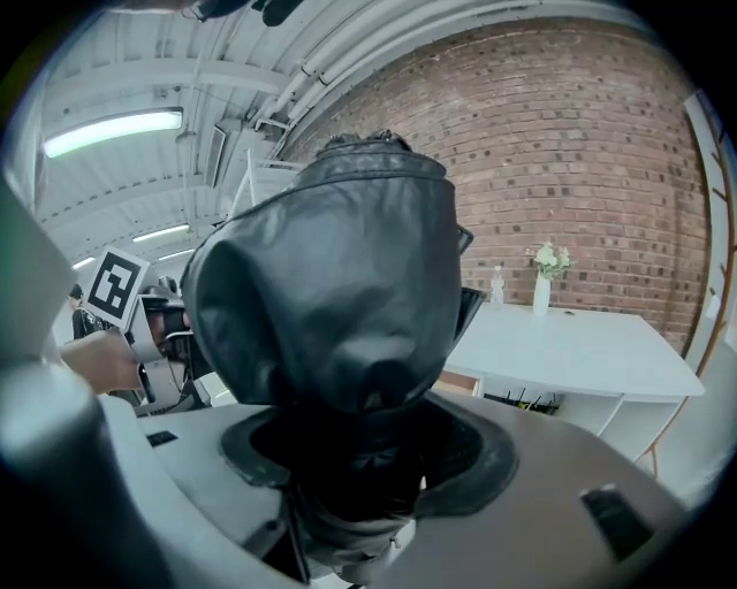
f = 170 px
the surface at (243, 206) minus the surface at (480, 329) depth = 72.4cm
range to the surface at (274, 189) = 128.4cm
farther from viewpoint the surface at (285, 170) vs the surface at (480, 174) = the surface at (285, 170)
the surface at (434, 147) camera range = 78.2cm
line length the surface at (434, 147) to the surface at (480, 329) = 101.3cm
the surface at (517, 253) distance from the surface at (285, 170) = 161.5cm
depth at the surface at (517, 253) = 72.3cm
